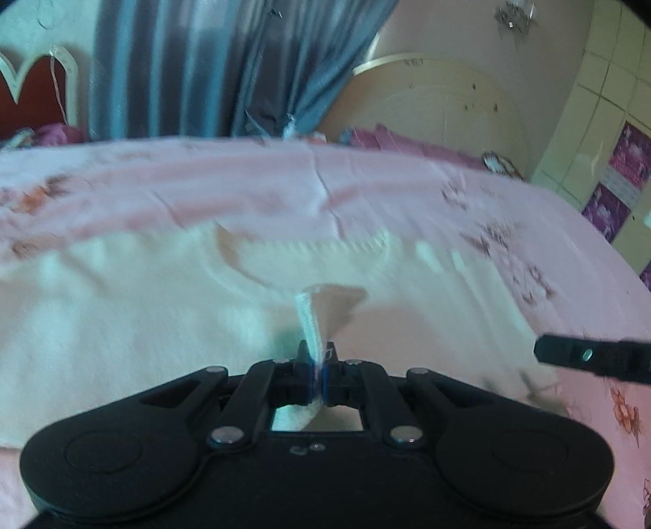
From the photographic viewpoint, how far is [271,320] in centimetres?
16.9

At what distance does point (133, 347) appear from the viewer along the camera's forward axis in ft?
0.433

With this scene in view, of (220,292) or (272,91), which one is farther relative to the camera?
(272,91)

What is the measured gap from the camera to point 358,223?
276mm

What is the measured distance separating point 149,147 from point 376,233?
279 millimetres

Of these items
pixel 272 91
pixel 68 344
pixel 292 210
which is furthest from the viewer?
pixel 272 91

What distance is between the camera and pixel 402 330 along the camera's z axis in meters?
0.186

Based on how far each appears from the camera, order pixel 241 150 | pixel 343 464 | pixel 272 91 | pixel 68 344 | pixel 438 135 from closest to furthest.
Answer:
pixel 343 464 < pixel 68 344 < pixel 241 150 < pixel 272 91 < pixel 438 135

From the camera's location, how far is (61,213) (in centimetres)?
18.2

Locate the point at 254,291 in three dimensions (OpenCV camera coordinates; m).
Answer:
(-0.039, 0.009, 0.182)

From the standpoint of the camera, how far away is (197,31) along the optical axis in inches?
36.45

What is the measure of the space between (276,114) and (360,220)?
131.2 centimetres

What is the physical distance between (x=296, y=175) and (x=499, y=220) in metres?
0.318

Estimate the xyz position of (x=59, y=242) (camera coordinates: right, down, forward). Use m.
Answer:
(-0.192, -0.025, 0.163)

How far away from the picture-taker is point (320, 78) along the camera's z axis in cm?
125.1

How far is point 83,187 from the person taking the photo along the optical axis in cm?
21.3

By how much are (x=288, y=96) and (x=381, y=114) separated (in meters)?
0.541

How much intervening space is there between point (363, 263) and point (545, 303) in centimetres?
22.9

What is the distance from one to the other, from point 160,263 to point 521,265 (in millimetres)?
383

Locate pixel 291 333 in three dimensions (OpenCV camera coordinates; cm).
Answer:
(-1.5, 3.2, 16.5)

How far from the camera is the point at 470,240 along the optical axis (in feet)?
1.051

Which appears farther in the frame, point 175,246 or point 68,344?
point 175,246

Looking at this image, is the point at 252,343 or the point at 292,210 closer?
the point at 252,343
